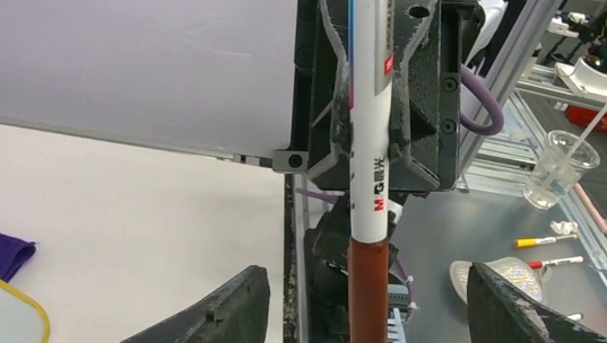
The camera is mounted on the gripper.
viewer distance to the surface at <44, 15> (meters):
0.69
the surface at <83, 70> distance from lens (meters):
0.74
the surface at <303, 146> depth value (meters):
0.22
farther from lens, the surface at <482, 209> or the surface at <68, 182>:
surface at <482, 209>
